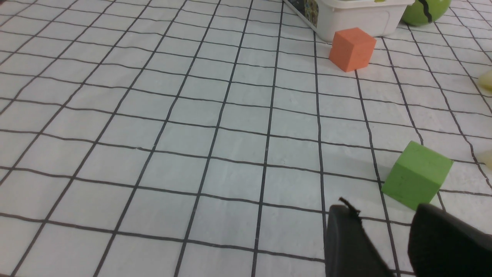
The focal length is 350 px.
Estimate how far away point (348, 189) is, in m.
0.276
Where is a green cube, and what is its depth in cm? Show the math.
Location: (417, 174)
Endpoints: (401, 203), (432, 150)
Apparent size = √((432 - 401)² + (203 - 150)²) = 61 px
True size ≈ 4.7 cm
Distance from the camera = focal length × true size / apparent size = 350 × 4.7 / 61 = 27.0 cm
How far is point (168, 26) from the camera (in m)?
0.452
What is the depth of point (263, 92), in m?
0.364
